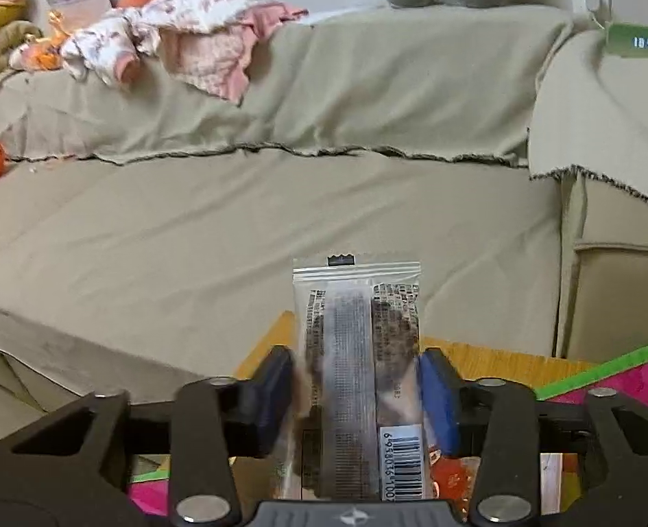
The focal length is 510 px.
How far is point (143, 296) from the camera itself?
2.326 feet

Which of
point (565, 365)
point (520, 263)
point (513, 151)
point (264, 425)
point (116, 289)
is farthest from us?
point (513, 151)

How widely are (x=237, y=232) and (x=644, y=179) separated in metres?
0.597

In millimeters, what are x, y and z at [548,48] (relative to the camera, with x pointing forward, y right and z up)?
(776, 389, 374)

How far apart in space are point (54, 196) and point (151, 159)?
26.4 centimetres

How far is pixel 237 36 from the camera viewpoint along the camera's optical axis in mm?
1007

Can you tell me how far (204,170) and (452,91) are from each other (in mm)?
530

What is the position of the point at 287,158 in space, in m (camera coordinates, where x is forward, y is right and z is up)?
(1.027, -0.075, 0.212)

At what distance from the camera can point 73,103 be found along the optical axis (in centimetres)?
128.6

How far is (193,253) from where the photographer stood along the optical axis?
2.545 feet

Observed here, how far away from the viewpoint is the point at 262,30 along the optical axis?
0.994m

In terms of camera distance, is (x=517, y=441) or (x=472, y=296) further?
(x=472, y=296)

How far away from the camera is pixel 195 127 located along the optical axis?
45.52 inches

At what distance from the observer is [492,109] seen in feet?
2.830

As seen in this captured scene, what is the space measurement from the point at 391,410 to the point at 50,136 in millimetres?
1577

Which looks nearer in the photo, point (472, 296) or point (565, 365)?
point (565, 365)

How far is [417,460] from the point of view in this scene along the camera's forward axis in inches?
4.61

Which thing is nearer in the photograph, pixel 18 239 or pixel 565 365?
pixel 565 365

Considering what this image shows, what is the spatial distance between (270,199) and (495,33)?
50.3cm

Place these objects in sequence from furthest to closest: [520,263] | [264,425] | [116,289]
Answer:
[116,289], [520,263], [264,425]

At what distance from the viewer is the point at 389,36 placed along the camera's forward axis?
89.9 centimetres

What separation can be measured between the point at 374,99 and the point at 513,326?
581 millimetres

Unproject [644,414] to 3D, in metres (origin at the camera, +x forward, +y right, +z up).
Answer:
(0.074, 0.055, -0.027)
